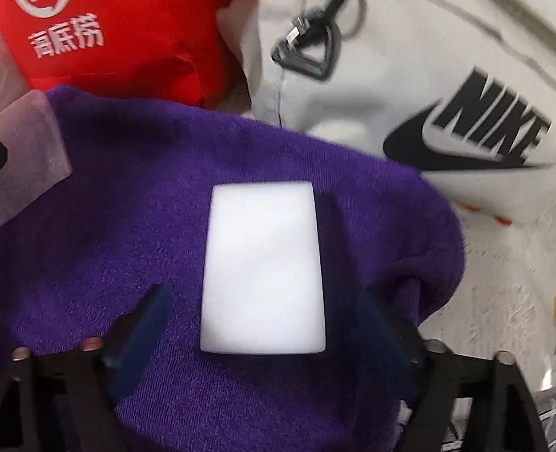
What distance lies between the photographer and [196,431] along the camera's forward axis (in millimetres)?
103

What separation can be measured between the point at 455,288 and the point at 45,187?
274mm

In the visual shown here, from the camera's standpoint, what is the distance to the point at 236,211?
0.416 feet

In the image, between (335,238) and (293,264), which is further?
(335,238)

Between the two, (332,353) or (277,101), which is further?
(277,101)

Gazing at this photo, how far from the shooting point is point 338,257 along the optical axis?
0.447 ft

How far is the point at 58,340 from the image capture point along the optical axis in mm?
113

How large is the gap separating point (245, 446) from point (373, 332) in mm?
84

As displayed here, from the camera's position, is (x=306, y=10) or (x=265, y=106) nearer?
(x=306, y=10)

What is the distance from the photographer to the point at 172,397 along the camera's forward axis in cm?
11.0

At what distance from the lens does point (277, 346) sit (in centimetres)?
10.0

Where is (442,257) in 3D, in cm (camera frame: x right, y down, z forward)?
(8.1, 1.6, 11.6)

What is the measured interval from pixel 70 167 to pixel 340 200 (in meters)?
0.198

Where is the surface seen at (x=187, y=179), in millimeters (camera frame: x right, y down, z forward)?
(-57, -29, 166)

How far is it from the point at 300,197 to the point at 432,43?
107 mm

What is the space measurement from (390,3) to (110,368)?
18.5 cm

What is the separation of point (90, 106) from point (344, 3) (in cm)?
18.9

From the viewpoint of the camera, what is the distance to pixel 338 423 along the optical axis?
0.336 feet

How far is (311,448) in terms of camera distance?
98 millimetres

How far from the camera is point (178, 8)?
0.370 feet

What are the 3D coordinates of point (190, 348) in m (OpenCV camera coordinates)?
(-0.043, 0.062, 0.124)
